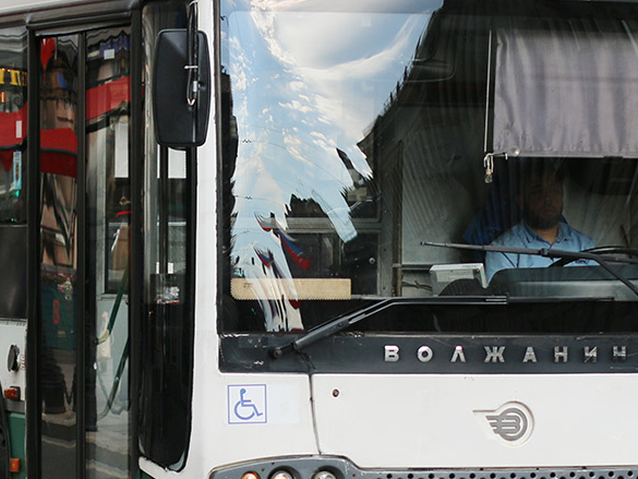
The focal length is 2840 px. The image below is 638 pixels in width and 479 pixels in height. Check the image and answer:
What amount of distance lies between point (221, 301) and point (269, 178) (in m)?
0.45

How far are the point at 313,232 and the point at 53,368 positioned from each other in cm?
149

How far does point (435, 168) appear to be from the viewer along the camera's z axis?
9781mm

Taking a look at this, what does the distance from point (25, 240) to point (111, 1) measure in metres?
1.16

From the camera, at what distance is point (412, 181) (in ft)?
32.0

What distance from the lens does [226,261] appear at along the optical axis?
965cm

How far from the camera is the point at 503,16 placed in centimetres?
991

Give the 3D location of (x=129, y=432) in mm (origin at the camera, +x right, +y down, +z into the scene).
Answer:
(-670, 682, 10025)

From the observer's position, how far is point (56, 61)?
10.8 meters

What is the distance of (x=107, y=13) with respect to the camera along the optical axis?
10.4 metres

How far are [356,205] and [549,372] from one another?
0.93 meters

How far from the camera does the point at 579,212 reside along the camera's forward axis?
992 cm

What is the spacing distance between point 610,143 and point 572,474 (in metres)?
1.16

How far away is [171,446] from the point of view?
9.77m

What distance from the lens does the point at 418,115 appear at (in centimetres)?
978

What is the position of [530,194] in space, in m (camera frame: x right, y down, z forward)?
(0.73, -0.15, 9.86)

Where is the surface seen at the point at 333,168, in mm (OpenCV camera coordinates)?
(48, -242, 9699)

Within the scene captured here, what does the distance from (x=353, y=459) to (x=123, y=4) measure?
186 cm
